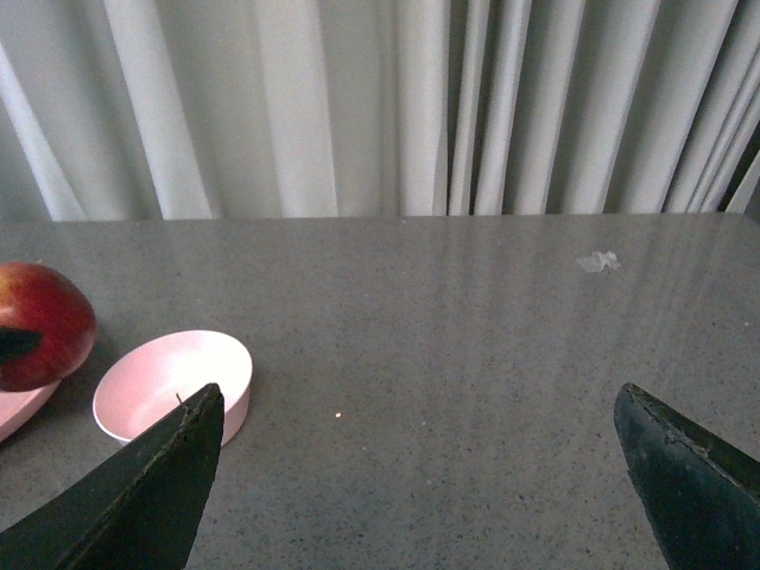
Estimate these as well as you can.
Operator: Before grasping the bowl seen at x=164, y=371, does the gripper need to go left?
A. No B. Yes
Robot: B
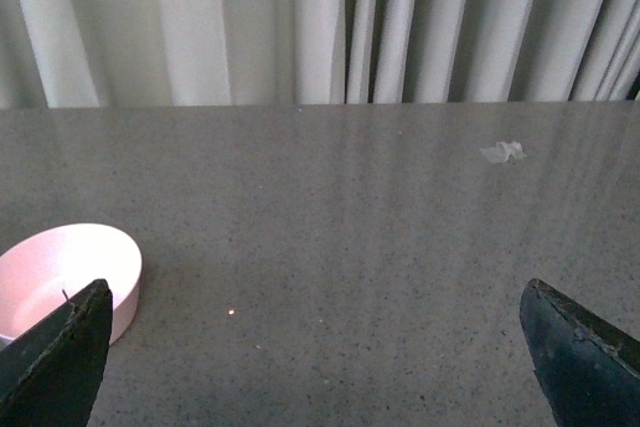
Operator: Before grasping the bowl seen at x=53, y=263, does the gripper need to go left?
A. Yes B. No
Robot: A
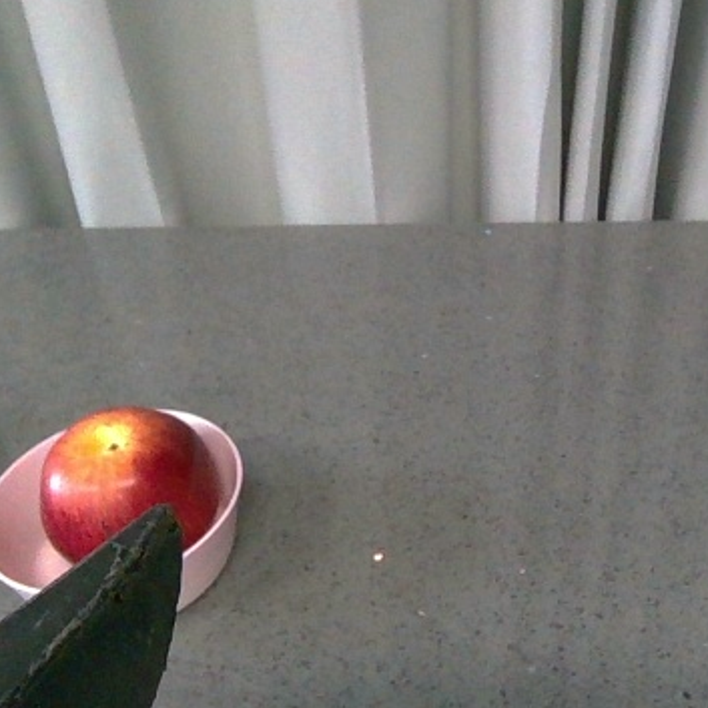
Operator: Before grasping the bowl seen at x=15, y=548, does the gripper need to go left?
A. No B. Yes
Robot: B
